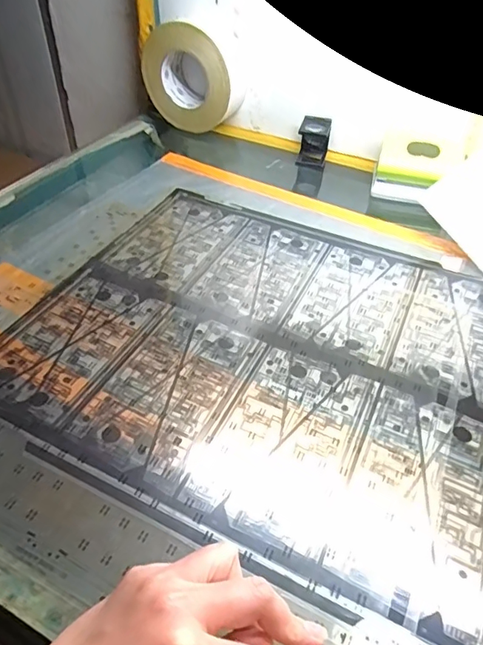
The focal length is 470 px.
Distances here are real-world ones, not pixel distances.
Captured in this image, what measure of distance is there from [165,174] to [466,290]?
389 millimetres

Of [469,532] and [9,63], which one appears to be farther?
[9,63]

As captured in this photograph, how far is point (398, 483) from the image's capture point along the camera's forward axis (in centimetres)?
31.8

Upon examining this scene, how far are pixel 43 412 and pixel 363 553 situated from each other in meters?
0.239

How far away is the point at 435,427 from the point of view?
350 mm

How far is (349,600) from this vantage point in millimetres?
266

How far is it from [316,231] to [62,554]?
0.405 metres

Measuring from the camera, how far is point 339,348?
406 millimetres

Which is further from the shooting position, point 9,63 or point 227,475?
point 9,63

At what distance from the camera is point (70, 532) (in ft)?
0.939

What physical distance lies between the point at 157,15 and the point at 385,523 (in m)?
0.719

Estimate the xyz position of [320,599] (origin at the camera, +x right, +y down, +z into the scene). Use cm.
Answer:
(4.4, 15.6, 26.6)

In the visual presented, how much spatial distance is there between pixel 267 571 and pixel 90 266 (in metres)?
0.329

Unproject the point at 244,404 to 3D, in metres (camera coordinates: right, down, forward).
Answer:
(0.003, 0.062, 0.359)

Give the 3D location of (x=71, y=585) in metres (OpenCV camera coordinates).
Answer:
(-0.096, 0.149, 0.269)

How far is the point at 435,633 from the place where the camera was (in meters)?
0.255

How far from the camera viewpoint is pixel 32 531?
28.8 centimetres

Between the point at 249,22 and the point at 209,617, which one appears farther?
the point at 249,22

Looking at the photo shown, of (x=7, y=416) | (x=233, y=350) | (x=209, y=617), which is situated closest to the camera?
(x=209, y=617)

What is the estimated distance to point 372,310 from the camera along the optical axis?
44.4 cm

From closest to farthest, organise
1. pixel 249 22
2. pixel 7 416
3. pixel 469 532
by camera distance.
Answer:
pixel 469 532 → pixel 7 416 → pixel 249 22

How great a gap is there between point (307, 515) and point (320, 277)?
0.244 meters

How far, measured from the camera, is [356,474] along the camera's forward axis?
0.321m
